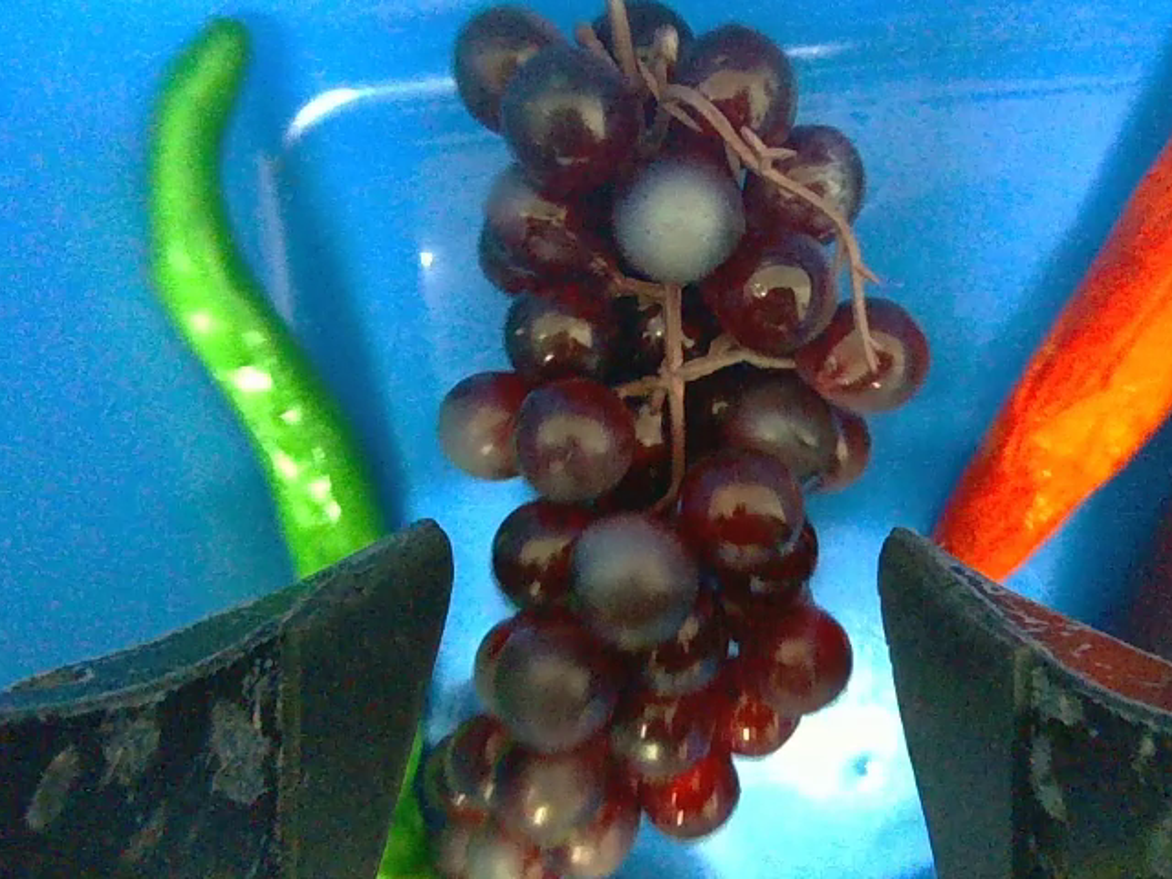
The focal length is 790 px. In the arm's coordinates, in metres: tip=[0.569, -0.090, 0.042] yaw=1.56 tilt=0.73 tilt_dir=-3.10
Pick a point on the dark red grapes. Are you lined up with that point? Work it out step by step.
Dark red grapes: at (671, 460)
Spot straight below the gripper: (661, 537)
Offset right in the image ≈ 0.004 m
Offset up in the image ≈ 0.018 m
Image right, in the arm's axes = (cos(yaw), sin(yaw)) = (cos(1.56), sin(1.56)) = (0.011, 1.000)
Image up, in the arm's axes = (-sin(yaw), cos(yaw)) = (-1.000, 0.011)
Move = offset right × image right + offset up × image up = 0.004 × (0.011, 1.000) + 0.018 × (-1.000, 0.011) = (-0.018, 0.004) m
Goal = tip + move = (0.569, -0.090) + (-0.018, 0.004) = (0.551, -0.086) m
Distance to move = √((-0.018)² + 0.004²) = 0.018 m
Lined up (within 0.02 m)? 0.018 < 0.02, so yes
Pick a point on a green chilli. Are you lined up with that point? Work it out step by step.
Green chilli: at (251, 348)
Spot straight below the gripper: (661, 537)
Offset right in the image ≈ -0.078 m
Offset up in the image ≈ 0.034 m
Image right, in the arm's axes = (cos(yaw), sin(yaw)) = (cos(1.56), sin(1.56)) = (0.011, 1.000)
Image up, in the arm's axes = (-sin(yaw), cos(yaw)) = (-1.000, 0.011)
Move = offset right × image right + offset up × image up = -0.078 × (0.011, 1.000) + 0.034 × (-1.000, 0.011) = (-0.035, -0.078) m
Goal = tip + move = (0.569, -0.090) + (-0.035, -0.078) = (0.534, -0.168) m
Distance to move = √((-0.035)² + (-0.078)²) = 0.085 m
Lined up (within 0.02 m)? 0.085 ≥ 0.02, so no
